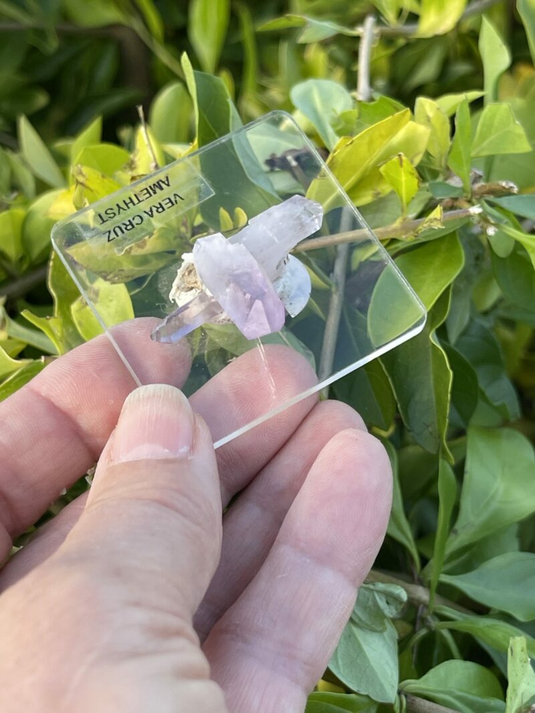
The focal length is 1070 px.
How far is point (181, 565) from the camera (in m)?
0.186
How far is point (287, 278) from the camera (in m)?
0.226
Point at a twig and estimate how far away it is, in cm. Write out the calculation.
Pixel: (383, 231)
Endpoints: (295, 248), (480, 211)
Apparent size = sqrt((480 - 295)^2 + (248 - 211)^2) = 189 px
Real size ≈ 4.0 cm
Distance = focal length * real size / apparent size = 1070 * 4.0 / 189 = 22.6 cm
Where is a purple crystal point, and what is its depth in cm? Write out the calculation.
Pixel: (239, 286)
Endpoints: (202, 238), (274, 331)
Apparent size = sqrt((274 - 202)^2 + (331 - 238)^2) = 118 px
Real size ≈ 2.3 cm
Distance = focal length * real size / apparent size = 1070 * 2.3 / 118 = 20.9 cm
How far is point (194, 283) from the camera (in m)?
0.221
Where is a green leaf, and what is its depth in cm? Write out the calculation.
Pixel: (424, 382)
Endpoints: (425, 449), (437, 302)
Apparent size = sqrt((437 - 425)^2 + (449 - 302)^2) = 147 px
Real size ≈ 3.1 cm
Distance = focal length * real size / apparent size = 1070 * 3.1 / 147 = 22.6 cm
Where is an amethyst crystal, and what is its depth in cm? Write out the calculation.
Pixel: (245, 275)
Endpoints: (158, 341), (322, 216)
Apparent size = sqrt((322 - 158)^2 + (341 - 216)^2) = 206 px
Real size ≈ 4.2 cm
Distance = focal length * real size / apparent size = 1070 * 4.2 / 206 = 21.8 cm
